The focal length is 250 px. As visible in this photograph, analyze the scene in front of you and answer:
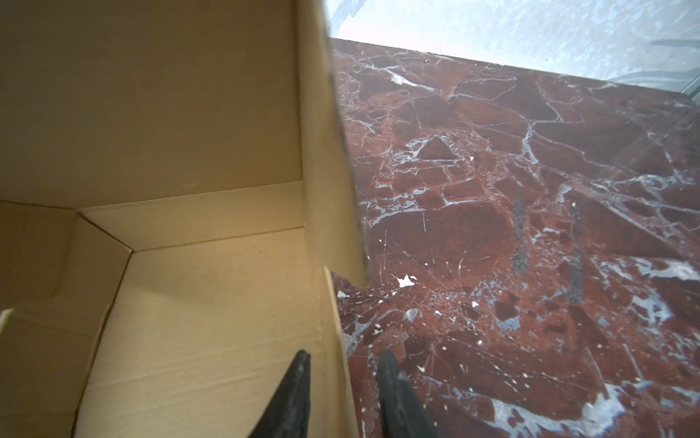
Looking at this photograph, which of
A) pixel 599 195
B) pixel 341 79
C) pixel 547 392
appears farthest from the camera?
pixel 341 79

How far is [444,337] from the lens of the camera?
170mm

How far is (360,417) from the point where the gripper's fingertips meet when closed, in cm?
7.4

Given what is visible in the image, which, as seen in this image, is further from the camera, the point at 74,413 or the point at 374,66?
the point at 374,66

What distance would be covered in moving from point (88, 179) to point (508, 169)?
1.122 ft

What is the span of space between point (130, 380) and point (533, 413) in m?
0.240

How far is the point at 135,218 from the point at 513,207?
30.9 cm

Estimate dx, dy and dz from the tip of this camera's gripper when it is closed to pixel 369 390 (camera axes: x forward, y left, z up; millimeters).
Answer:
(56, -17, -46)

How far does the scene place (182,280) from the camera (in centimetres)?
17.6

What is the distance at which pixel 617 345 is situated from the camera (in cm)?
17.3

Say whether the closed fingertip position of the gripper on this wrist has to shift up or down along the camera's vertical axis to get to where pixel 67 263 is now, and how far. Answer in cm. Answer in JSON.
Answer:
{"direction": "up", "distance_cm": 2.8}

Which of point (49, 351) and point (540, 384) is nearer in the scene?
point (49, 351)

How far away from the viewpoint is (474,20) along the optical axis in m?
0.404

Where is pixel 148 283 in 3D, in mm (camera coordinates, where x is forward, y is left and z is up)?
(173, 136, -41)

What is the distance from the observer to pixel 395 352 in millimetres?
163

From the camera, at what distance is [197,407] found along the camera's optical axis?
0.138 m

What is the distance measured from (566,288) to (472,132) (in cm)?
18.5

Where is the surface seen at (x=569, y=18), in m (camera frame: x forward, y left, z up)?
(0.378, -0.351, 0.289)

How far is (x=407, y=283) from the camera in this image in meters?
0.190

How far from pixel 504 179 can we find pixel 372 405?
23.7 cm

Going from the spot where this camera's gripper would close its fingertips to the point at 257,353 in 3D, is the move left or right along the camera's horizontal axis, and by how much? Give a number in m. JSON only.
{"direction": "left", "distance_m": 0.053}

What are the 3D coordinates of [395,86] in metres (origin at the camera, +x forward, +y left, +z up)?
(0.352, -0.076, 0.178)

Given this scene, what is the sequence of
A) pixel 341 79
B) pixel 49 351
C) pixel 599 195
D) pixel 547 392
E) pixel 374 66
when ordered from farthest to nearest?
1. pixel 374 66
2. pixel 341 79
3. pixel 599 195
4. pixel 547 392
5. pixel 49 351

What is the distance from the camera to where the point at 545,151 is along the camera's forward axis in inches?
11.33

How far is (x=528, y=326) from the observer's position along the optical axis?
177 mm

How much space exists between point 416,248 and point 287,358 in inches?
4.94

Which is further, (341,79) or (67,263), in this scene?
(341,79)
